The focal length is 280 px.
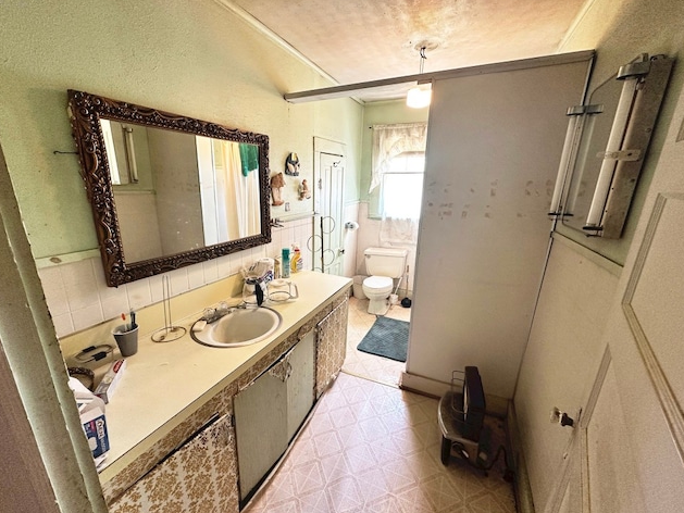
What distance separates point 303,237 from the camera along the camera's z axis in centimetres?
239

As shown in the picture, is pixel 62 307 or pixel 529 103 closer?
pixel 62 307

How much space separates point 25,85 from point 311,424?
198 cm

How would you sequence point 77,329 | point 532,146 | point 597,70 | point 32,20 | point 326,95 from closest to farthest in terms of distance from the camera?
point 32,20 < point 77,329 < point 597,70 < point 532,146 < point 326,95

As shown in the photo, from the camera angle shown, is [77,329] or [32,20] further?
[77,329]

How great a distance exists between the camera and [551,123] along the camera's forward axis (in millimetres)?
1404

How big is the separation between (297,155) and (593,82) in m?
1.71

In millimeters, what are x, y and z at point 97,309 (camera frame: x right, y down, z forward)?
(-963, 207, 1079)

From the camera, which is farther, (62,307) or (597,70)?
(597,70)

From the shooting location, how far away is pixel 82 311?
3.40ft

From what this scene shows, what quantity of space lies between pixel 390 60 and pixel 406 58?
0.36 ft

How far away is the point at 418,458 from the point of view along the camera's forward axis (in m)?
1.55

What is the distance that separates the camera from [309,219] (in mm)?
2425

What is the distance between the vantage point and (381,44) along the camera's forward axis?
70.7 inches

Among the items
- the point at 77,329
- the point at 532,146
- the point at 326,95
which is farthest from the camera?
the point at 326,95

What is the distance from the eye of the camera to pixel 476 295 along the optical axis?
5.69 ft

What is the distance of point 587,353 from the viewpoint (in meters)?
0.93

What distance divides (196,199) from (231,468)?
48.1 inches

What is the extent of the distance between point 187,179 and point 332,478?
1692mm

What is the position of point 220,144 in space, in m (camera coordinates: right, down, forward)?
(-0.66, -0.61, 1.49)

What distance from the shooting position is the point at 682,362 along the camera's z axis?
362mm

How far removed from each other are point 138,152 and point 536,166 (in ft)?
6.23

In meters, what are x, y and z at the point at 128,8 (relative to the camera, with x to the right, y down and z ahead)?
(-0.80, -0.94, 1.04)
